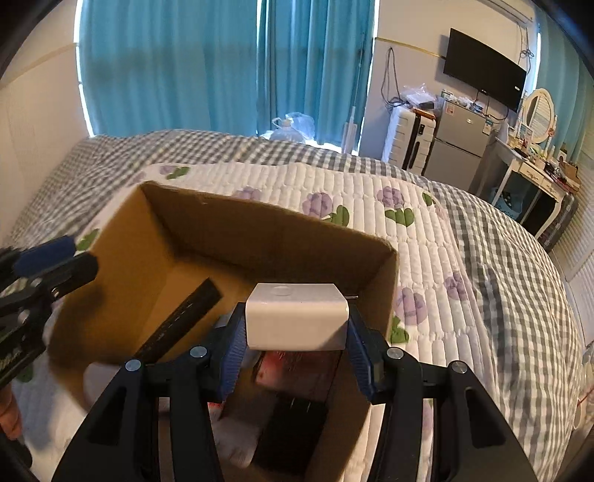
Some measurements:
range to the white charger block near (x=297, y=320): 10.5cm.
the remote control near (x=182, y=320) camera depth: 19.0cm.
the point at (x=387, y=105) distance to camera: 149.5cm.
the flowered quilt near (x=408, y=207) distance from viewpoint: 30.1cm.
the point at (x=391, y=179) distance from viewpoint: 33.7cm.
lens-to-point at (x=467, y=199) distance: 32.8cm.
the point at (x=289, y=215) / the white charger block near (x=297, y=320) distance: 7.4cm.
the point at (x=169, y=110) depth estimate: 95.4cm.
